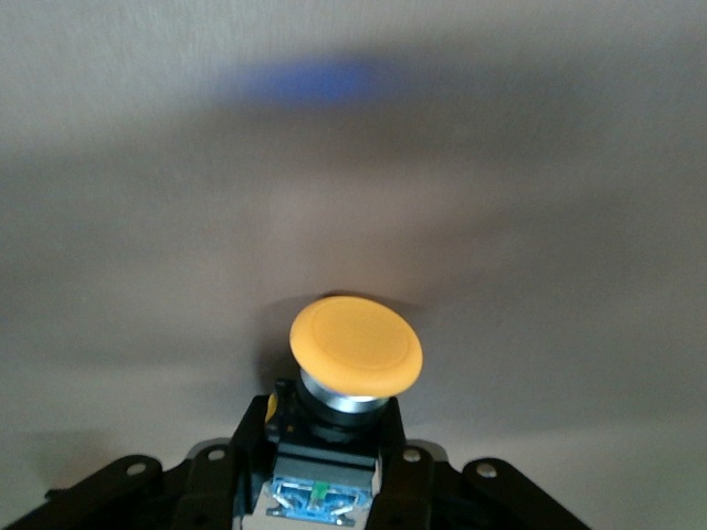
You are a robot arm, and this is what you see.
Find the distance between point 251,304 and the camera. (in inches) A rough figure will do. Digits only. 6
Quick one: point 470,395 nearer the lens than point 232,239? Nope
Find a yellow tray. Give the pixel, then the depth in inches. No yellow tray visible
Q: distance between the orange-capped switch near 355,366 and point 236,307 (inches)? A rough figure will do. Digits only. 2
